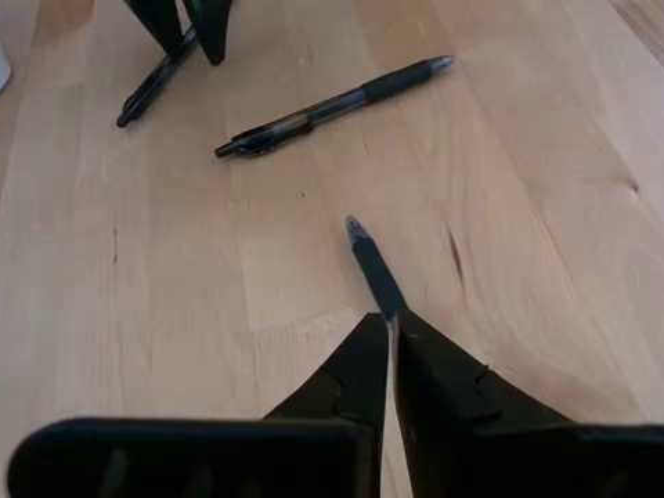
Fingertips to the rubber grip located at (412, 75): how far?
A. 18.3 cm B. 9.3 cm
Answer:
A
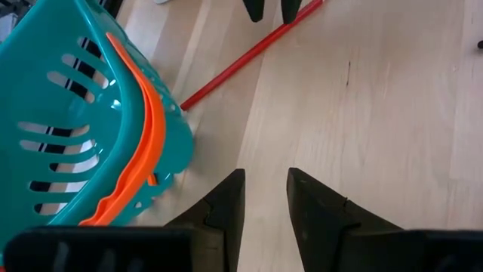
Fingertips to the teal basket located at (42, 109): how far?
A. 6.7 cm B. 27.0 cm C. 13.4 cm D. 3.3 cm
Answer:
B
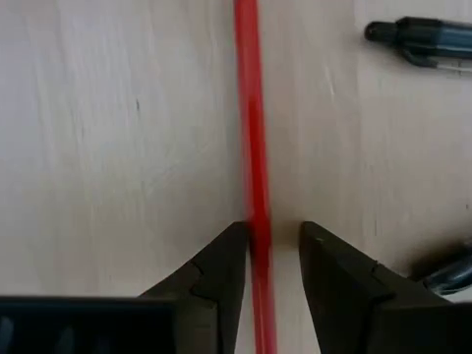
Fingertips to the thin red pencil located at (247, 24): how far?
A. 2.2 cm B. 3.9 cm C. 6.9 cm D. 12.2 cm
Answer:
C
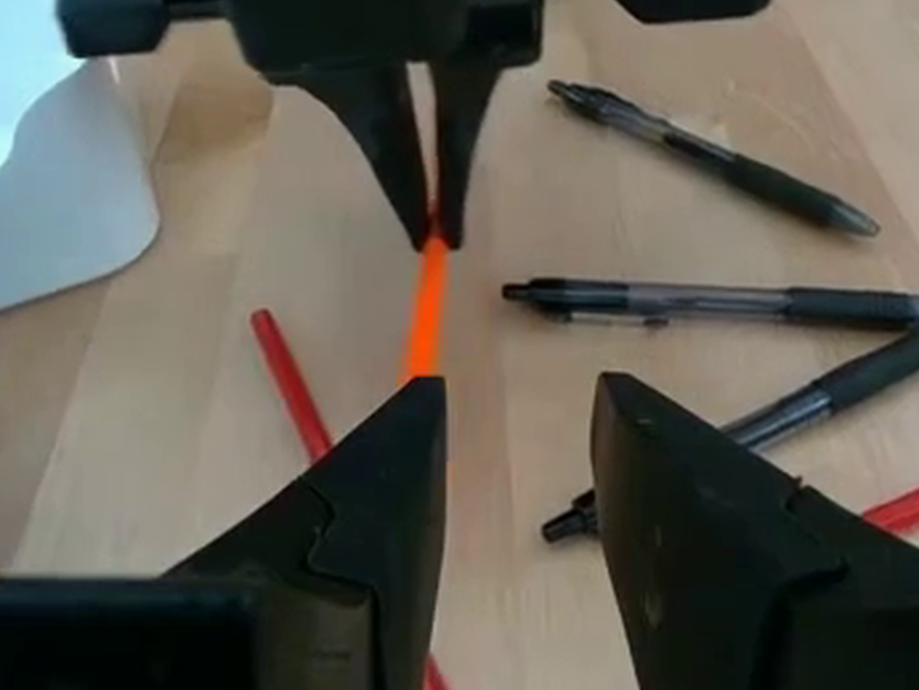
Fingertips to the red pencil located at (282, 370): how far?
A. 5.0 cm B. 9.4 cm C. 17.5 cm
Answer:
C
